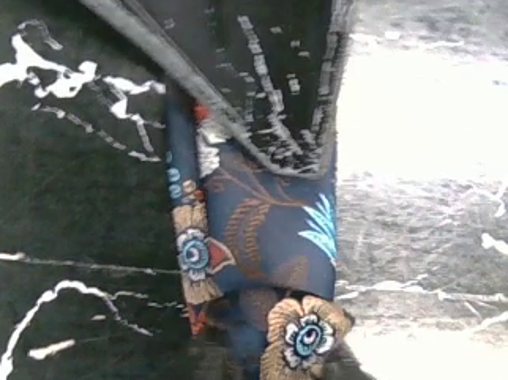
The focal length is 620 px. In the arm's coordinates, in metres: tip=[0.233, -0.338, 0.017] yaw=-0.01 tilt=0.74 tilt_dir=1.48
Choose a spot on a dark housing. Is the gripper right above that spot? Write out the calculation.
Dark housing: pixel (270, 5)
Spot straight below the gripper: (278, 340)
Gap right in the picture ~ -0.005 m
Gap up in the picture ~ 0.067 m
Picture right, in the arm's axes = (cos(yaw), sin(yaw)) = (cos(-0.01), sin(-0.01)) = (1.000, -0.010)
Picture up, in the arm's axes = (-sin(yaw), cos(yaw)) = (0.010, 1.000)
Move = gap right * picture right + gap up * picture up = -0.005 * (1.000, -0.010) + 0.067 * (0.010, 1.000) = (-0.004, 0.067) m
Goal = tip + move = (0.233, -0.338) + (-0.004, 0.067) = (0.229, -0.271) m
Distance to move = sqrt((-0.004)**2 + 0.067**2) = 0.067 m
Lined up (within 0.02 m)? 0.067 >= 0.02, so no
